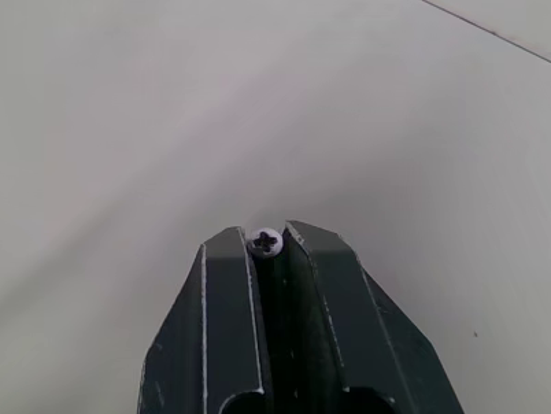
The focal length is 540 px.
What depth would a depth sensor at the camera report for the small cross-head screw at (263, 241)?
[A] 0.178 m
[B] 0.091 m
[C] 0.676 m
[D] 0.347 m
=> [B] 0.091 m
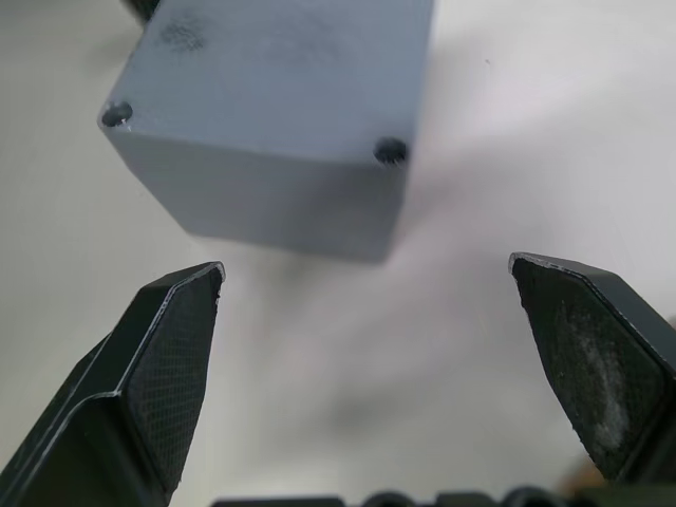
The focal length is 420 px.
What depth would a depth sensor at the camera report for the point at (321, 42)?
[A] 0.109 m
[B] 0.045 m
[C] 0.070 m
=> [A] 0.109 m
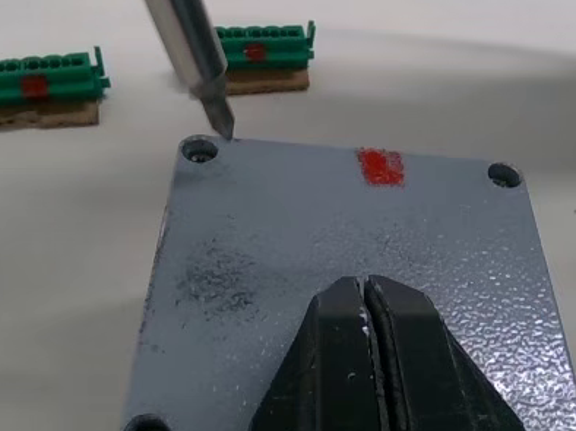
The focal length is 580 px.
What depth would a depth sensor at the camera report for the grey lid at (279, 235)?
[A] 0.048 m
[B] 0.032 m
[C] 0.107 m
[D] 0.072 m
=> [C] 0.107 m
